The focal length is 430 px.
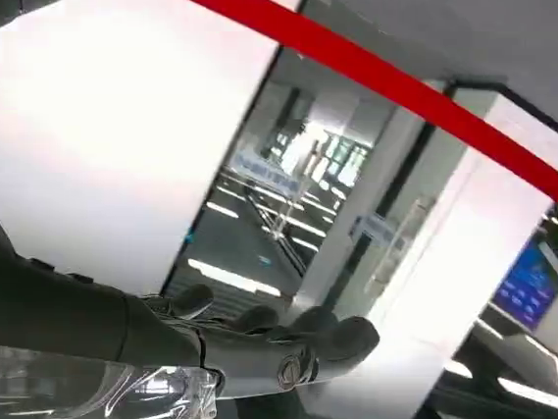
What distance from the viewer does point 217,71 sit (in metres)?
2.76

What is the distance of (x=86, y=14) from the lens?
95.00 inches

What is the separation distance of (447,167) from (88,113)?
2.42m

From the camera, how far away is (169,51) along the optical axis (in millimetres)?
2625

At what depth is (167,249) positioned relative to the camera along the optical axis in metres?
3.11

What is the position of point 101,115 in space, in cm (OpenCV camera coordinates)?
(-112.1, -59.5, 262.4)

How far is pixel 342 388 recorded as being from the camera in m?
3.33

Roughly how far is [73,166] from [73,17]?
896mm

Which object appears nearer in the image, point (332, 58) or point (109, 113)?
point (332, 58)

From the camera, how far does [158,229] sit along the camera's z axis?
3031 millimetres

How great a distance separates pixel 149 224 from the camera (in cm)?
299.6

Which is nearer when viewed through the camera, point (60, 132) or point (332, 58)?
point (332, 58)

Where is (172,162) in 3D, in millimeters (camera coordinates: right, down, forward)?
(-734, -323, 2882)

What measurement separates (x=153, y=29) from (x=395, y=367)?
9.938 ft

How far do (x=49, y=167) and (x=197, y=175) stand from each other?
95.2cm

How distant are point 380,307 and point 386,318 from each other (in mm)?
123

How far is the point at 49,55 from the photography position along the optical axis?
2417 millimetres

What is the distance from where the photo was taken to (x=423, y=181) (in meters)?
3.19

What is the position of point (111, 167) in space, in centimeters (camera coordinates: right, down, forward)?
(-111.1, -28.0, 276.1)

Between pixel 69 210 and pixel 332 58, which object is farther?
pixel 69 210

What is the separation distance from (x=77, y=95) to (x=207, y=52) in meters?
0.85
